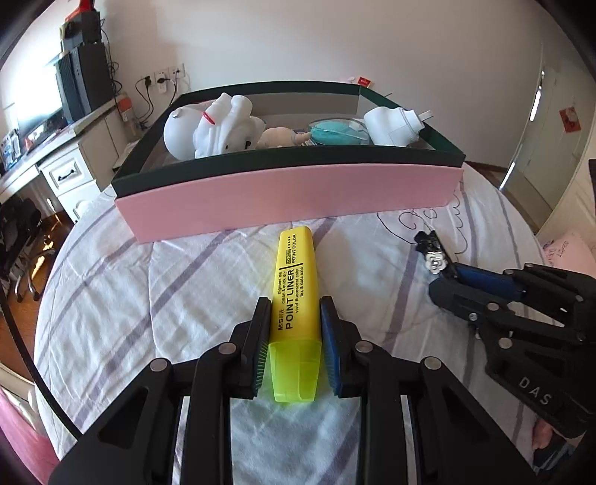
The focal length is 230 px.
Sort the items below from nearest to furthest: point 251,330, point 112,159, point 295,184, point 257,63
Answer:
point 251,330 < point 295,184 < point 112,159 < point 257,63

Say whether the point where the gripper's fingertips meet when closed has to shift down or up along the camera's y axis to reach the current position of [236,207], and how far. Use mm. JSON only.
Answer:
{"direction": "up", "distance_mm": 60}

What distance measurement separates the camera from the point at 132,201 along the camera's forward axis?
0.124 metres

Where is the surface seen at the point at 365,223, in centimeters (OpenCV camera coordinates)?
(5.6, -1.7, 17.0)

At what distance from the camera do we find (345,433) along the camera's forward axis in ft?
0.260

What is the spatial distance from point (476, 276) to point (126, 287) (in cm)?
23.8

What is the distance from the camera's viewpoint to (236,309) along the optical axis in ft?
0.404

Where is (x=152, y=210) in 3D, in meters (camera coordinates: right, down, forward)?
(-0.096, -0.023, 0.135)

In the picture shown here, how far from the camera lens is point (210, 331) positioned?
0.113 metres

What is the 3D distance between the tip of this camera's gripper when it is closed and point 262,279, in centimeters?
2.4

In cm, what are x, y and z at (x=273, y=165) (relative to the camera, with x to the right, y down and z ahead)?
(-1.2, -4.8, 13.2)

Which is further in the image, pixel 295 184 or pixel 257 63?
pixel 257 63

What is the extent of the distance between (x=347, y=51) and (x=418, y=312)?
1.449 metres

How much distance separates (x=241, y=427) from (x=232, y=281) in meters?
0.084

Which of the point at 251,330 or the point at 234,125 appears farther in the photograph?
the point at 234,125

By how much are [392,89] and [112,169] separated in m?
1.708

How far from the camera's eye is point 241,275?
0.138 m

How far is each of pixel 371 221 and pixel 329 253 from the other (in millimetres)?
49

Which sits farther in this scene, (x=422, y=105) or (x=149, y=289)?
(x=422, y=105)

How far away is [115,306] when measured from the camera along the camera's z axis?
0.377ft

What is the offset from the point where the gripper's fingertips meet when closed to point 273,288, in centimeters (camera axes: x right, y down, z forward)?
(-1.1, -0.9, 0.2)

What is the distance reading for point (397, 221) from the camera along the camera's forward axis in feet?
0.565

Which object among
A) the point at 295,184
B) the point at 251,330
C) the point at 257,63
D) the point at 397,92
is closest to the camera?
the point at 251,330

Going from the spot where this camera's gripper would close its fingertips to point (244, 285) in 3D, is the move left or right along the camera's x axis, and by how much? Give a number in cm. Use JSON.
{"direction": "left", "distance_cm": 2.9}

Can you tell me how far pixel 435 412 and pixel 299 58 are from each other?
4.624 ft

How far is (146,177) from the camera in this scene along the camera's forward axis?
0.118m

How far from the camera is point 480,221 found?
17.6 centimetres
